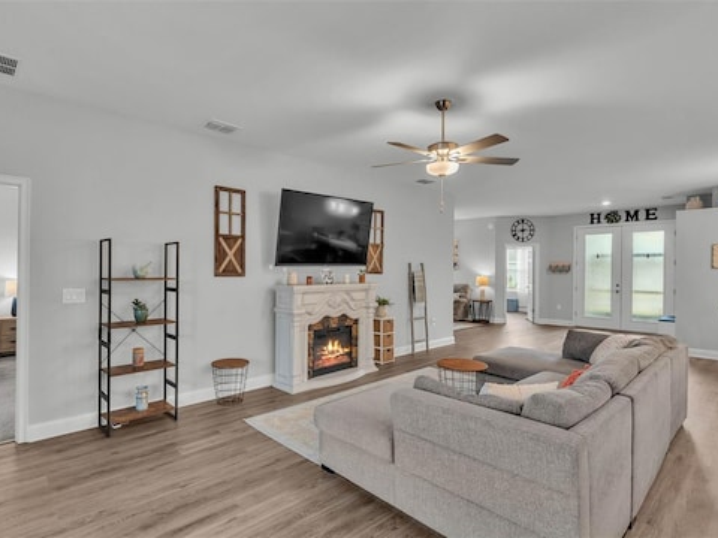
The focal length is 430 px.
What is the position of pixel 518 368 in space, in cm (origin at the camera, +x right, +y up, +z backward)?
(154, -98, -441)

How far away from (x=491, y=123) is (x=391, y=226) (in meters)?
2.63

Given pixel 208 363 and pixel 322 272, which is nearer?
pixel 208 363

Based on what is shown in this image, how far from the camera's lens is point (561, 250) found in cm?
1066

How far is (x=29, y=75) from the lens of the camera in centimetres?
284

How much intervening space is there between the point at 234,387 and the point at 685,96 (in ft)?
15.3

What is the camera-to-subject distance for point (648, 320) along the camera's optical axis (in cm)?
946

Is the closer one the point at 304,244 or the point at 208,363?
the point at 208,363

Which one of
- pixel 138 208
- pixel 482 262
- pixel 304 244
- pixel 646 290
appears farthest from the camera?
pixel 482 262

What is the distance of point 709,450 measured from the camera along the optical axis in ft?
11.5

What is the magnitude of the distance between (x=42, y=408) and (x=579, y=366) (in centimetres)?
471

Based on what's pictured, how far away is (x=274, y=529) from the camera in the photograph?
88.6 inches

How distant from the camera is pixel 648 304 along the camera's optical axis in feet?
31.0

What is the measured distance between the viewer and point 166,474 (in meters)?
2.76

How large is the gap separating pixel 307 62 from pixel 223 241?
7.13 feet

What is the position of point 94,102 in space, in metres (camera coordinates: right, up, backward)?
(-2.17, 1.37, -3.33)

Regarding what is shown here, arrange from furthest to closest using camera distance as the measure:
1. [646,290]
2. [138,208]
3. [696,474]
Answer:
1. [646,290]
2. [138,208]
3. [696,474]

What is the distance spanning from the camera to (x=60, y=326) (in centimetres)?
328

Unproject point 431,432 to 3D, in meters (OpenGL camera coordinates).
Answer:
(0.35, -0.80, -2.16)

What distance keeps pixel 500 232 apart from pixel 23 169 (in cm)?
1011

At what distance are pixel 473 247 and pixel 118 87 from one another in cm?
989

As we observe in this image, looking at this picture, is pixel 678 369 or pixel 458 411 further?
pixel 678 369

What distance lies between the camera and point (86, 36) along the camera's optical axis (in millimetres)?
2402
